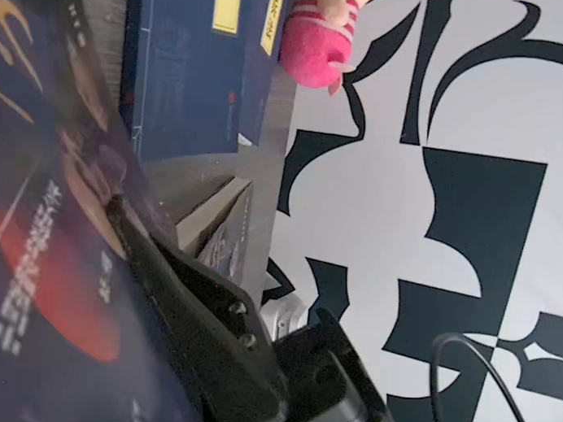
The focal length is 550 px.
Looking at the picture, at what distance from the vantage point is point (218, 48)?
14.97 inches

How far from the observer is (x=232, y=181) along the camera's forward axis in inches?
20.55

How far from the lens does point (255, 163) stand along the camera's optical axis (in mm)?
604

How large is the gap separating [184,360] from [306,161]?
0.662 metres

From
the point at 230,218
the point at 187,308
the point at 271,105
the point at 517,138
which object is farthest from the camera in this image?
the point at 517,138

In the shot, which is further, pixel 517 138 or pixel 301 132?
pixel 301 132

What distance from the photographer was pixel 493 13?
0.747 metres

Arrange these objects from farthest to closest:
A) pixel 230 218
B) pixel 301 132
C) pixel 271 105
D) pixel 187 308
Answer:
pixel 301 132 → pixel 271 105 → pixel 230 218 → pixel 187 308

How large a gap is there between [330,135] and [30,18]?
25.84 inches

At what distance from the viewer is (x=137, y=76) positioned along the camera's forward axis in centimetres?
29.9

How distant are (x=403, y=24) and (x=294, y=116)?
0.164 m

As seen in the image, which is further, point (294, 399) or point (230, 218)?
point (230, 218)

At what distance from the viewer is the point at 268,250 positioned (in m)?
0.757

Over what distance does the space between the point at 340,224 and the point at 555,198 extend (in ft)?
0.796

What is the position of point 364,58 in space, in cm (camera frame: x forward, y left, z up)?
(78.1, -9.6, 18.1)

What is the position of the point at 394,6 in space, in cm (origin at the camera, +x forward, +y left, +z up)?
(76.8, -12.8, 23.6)

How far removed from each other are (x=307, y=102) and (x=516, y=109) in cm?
24.2

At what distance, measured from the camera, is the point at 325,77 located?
60.3 centimetres

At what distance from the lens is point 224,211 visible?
468 millimetres

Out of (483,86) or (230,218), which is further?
(483,86)

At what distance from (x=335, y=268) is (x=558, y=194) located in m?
0.267

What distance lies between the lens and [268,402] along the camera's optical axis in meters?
0.166

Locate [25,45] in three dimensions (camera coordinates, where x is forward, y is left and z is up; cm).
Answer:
(14.4, 7.1, 4.4)
